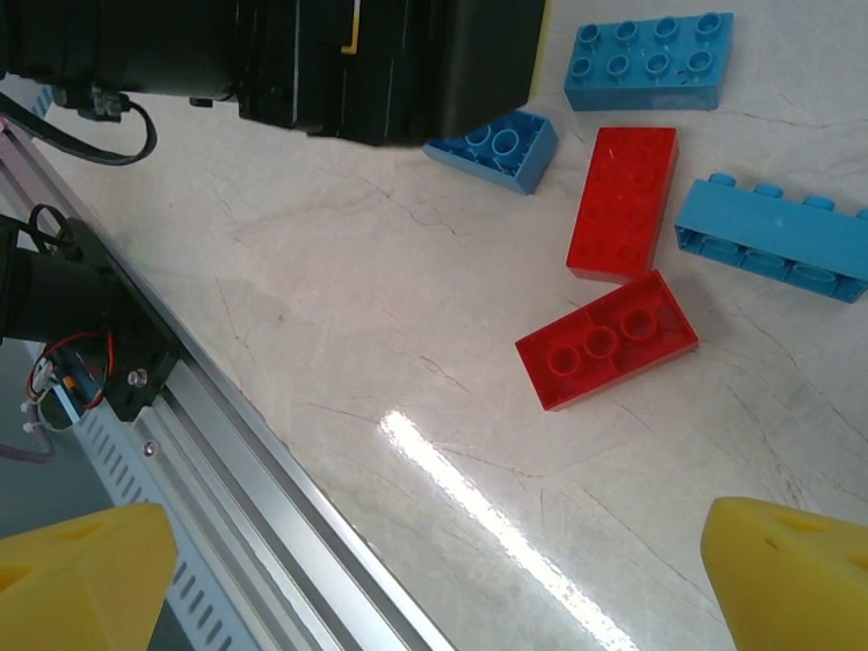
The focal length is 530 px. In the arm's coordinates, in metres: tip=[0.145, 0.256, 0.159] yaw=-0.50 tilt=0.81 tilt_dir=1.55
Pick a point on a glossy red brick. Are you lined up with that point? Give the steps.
Glossy red brick: at (634, 328)
Going straight down, the gripper lands at: (594, 485)
Offset right in the image ≈ 0.024 m
Offset up in the image ≈ 0.060 m
Image right, in the arm's axes = (cos(yaw), sin(yaw)) = (cos(-0.50), sin(-0.50)) = (0.878, -0.479)
Image up, in the arm's axes = (-sin(yaw), cos(yaw)) = (0.479, 0.878)
Move = offset right * image right + offset up * image up = 0.024 * (0.878, -0.479) + 0.060 * (0.479, 0.878) = (0.050, 0.041) m
Goal = tip + move = (0.145, 0.256) + (0.050, 0.041) = (0.195, 0.297) m
Distance to move = sqrt(0.050^2 + 0.041^2) = 0.065 m
Lined up (within 0.02 m)? 0.065 >= 0.02, so no
